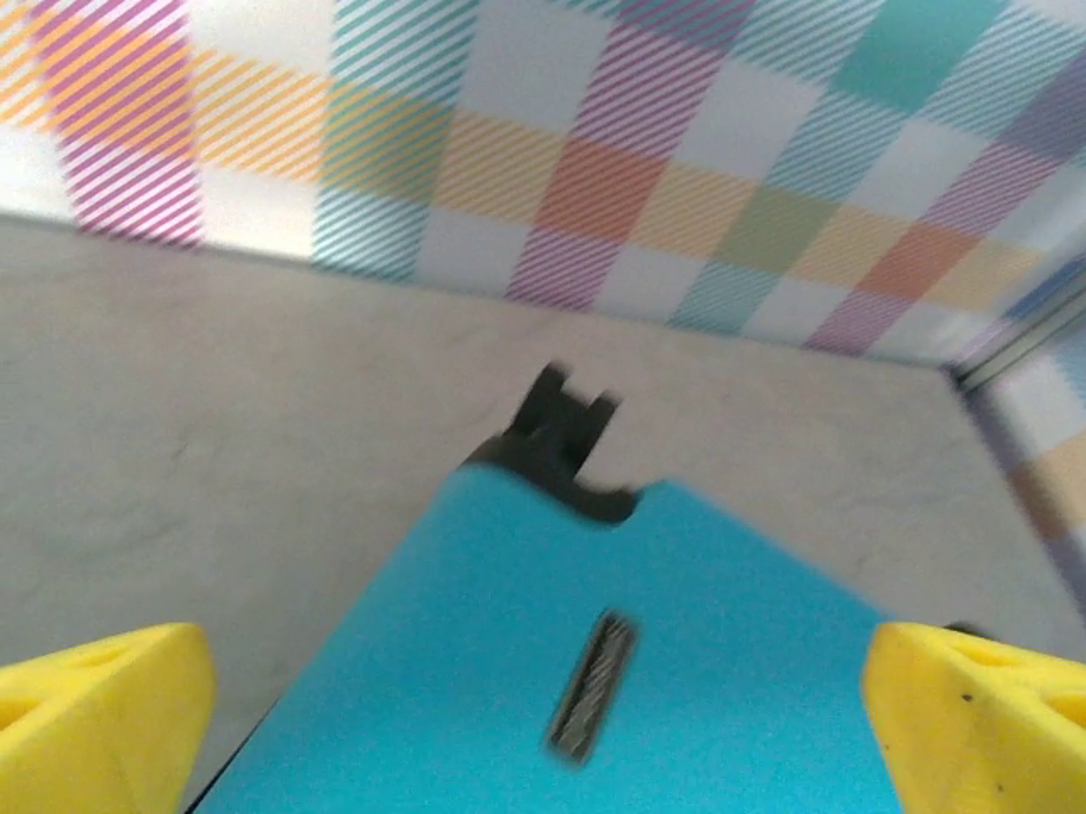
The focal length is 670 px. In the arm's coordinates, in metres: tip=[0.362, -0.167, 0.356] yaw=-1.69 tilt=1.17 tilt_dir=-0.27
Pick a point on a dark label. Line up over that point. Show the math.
Dark label: at (589, 694)
Going straight down, the gripper lands at: (383, 806)
Error right in the picture ≈ 0.063 m
Error up in the picture ≈ 0.035 m
Picture right, in the arm's axes = (cos(yaw), sin(yaw)) = (cos(-1.69), sin(-1.69)) = (-0.119, -0.993)
Picture up, in the arm's axes = (-sin(yaw), cos(yaw)) = (0.993, -0.119)
Move = error right × picture right + error up × picture up = 0.063 × (-0.119, -0.993) + 0.035 × (0.993, -0.119) = (0.027, -0.067) m
New position = tip + move = (0.362, -0.167) + (0.027, -0.067) = (0.389, -0.234) m
Length of the move = √(0.027² + (-0.067)²) = 0.072 m
Lined up already (within 0.02 m)? 0.072 ≥ 0.02, so no
